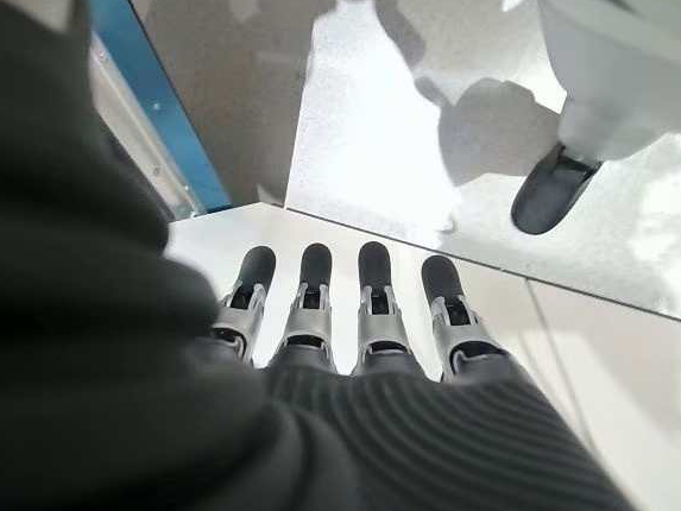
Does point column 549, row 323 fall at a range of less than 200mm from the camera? no
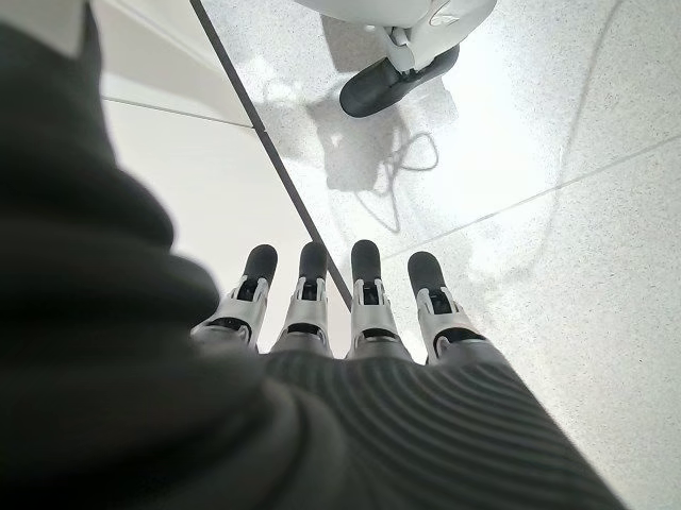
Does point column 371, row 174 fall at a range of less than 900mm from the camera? yes
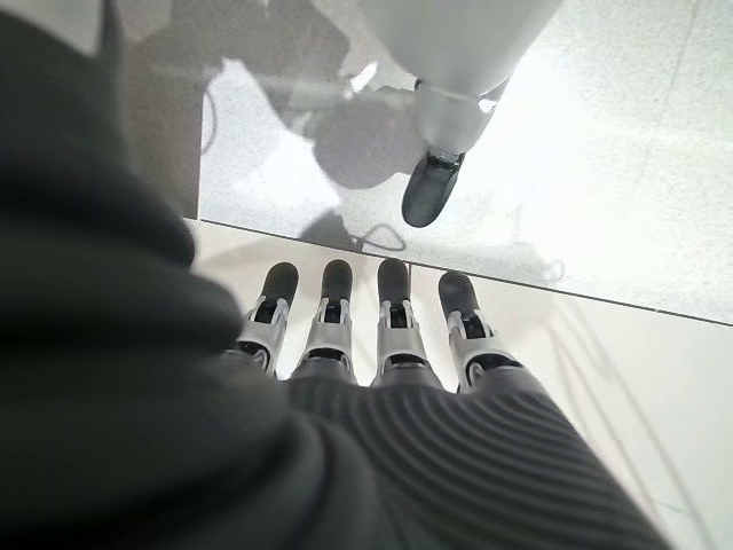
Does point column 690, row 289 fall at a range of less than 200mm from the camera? no
